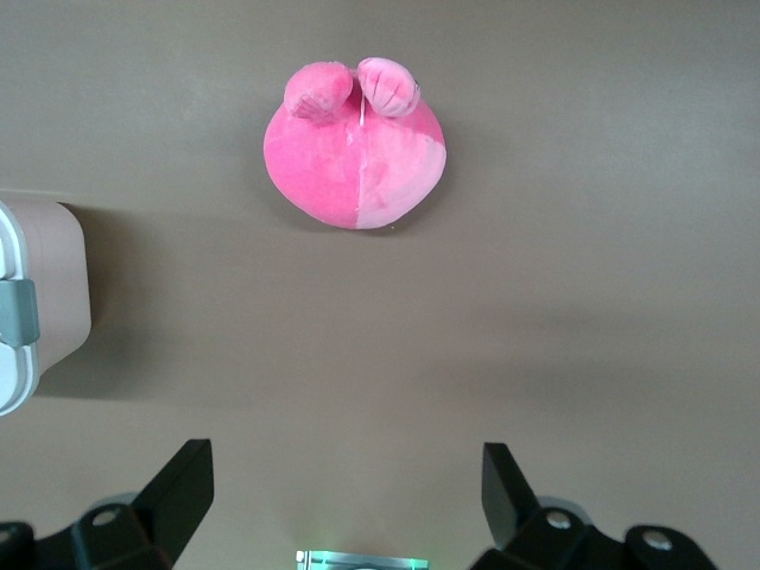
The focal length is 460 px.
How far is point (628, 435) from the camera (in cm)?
62.8
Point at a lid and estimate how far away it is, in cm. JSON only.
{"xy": [19, 320], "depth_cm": 42.0}
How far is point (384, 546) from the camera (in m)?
0.67
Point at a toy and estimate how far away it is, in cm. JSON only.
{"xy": [354, 147], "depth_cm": 41.1}
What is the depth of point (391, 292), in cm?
58.7
